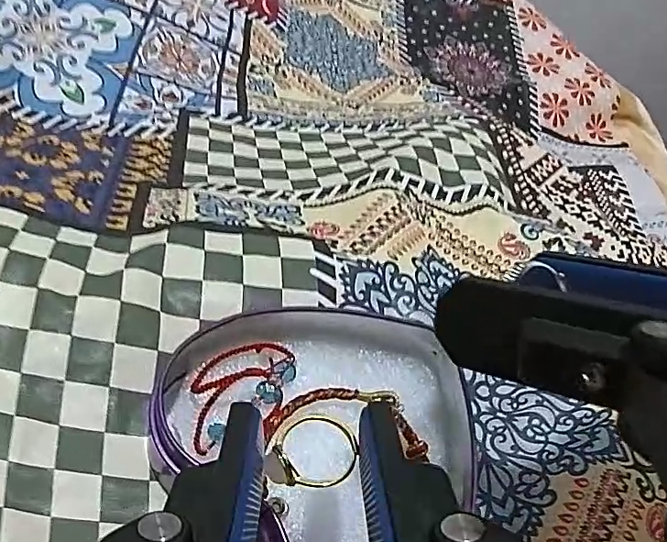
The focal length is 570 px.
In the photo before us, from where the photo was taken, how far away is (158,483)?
0.520 ft

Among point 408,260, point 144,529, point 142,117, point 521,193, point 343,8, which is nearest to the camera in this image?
point 144,529

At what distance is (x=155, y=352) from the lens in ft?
0.59

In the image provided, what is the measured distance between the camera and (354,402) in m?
0.17

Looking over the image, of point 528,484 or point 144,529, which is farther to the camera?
point 528,484

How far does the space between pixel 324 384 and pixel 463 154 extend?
21.0cm

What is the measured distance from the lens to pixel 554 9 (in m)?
1.38

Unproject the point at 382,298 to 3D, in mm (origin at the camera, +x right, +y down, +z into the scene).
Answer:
(20, 11, 224)

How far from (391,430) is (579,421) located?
127 mm

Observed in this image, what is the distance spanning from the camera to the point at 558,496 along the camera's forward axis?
175mm

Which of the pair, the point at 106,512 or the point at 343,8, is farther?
the point at 343,8

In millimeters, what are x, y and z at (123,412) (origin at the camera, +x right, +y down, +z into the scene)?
(-67, 45, 167)

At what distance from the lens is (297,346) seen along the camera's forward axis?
17.9 cm

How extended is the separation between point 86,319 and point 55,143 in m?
0.14

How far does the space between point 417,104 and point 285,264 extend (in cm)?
27.1

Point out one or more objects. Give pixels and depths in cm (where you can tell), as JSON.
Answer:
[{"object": "thin gold ring", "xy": [317, 420]}, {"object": "red cord bracelet", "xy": [222, 377]}, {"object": "oval tray", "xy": [366, 354], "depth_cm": 18.4}]

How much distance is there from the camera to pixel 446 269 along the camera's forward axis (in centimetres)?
25.6

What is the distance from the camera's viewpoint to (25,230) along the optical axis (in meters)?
0.19
